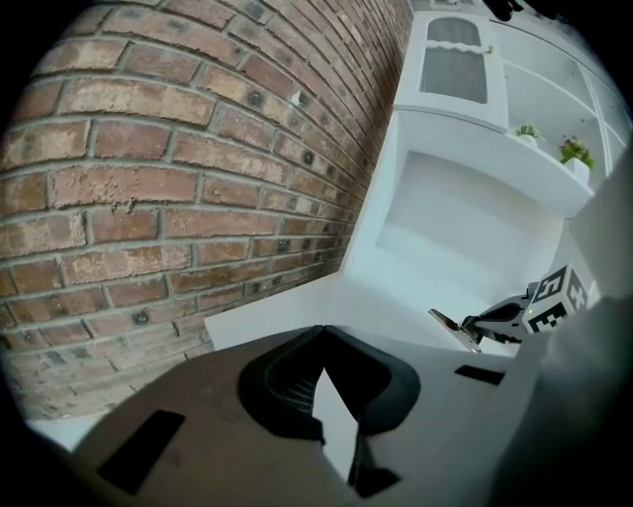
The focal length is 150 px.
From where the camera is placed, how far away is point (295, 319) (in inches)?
8.58

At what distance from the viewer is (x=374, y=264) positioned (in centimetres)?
58.6

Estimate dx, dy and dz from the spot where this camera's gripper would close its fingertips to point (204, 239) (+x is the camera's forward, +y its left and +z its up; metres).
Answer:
(0.118, 0.214, 0.080)

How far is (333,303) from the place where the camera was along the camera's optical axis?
0.29 m

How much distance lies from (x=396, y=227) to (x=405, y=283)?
0.829 ft

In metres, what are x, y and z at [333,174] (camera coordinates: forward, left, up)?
(0.427, -0.043, 0.243)

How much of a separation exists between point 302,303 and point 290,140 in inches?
13.09

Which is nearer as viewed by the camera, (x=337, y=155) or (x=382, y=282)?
(x=337, y=155)

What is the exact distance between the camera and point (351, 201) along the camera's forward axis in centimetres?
58.8

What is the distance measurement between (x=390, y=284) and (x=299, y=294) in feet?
1.21

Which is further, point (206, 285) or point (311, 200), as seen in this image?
point (311, 200)

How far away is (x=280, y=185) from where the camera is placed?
30.7 cm

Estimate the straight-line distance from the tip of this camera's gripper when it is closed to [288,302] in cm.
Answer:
16.3

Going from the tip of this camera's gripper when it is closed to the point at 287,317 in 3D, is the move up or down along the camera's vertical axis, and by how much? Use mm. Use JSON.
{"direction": "down", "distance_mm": 46}

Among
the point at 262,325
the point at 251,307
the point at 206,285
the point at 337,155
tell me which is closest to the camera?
the point at 262,325

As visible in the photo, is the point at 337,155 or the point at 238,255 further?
the point at 337,155

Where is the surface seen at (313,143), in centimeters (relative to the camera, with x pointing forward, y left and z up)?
(31.4, 1.6, 26.9)

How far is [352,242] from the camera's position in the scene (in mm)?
410

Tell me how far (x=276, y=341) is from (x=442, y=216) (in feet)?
2.31

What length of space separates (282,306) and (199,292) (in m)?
0.18

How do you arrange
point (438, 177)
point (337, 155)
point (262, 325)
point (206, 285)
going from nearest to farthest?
point (262, 325)
point (206, 285)
point (337, 155)
point (438, 177)

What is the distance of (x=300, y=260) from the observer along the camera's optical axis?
49.2 centimetres

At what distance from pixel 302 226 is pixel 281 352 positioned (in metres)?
0.38

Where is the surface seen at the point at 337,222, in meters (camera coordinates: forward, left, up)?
(0.571, -0.070, 0.122)

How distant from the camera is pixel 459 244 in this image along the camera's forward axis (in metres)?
0.47

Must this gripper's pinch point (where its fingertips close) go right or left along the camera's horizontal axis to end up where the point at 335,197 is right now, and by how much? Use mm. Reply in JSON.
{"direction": "right", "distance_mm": 47}

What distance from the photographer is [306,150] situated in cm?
31.0
